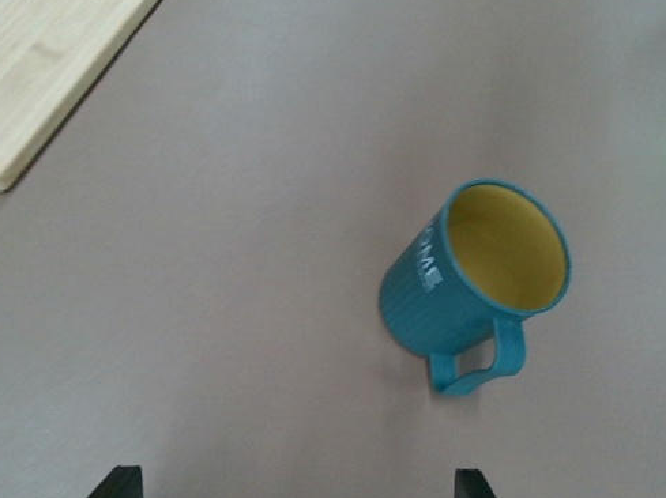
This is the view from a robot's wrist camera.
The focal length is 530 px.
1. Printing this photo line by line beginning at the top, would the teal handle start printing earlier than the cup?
no
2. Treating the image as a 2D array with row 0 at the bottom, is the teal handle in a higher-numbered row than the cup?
no
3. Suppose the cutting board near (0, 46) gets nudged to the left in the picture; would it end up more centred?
no
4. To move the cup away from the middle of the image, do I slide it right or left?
right
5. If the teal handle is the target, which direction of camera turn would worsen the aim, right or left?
left
